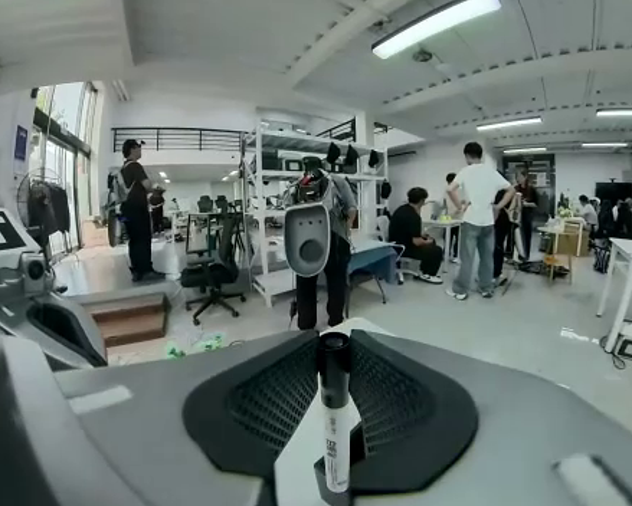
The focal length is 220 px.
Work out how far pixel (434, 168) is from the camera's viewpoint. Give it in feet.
16.2 feet
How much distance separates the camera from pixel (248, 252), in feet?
9.0 feet
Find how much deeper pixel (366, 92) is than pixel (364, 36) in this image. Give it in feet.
4.3 feet
